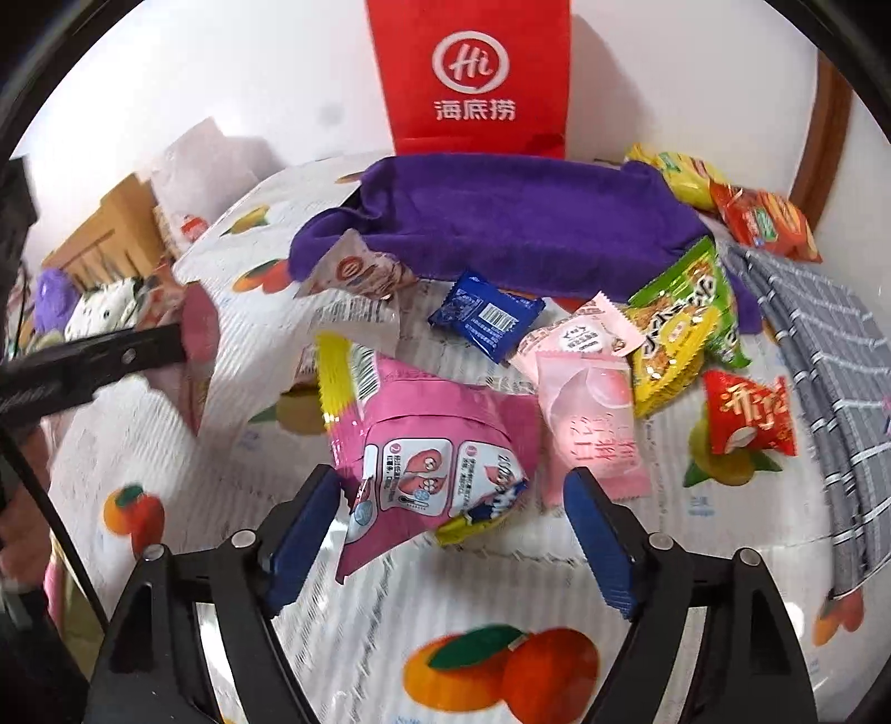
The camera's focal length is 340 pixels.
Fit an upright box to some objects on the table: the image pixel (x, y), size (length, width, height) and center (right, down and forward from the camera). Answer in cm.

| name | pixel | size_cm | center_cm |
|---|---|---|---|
| pink snack bag | [415, 450] | [9.3, 7.9, 6.2] | [-0.5, 3.3, 13.4] |
| yellow snack packet | [671, 357] | [5.7, 3.6, 5.8] | [11.7, -0.8, 15.6] |
| blue snack packet | [495, 321] | [5.5, 4.9, 1.5] | [2.5, -2.8, 21.0] |

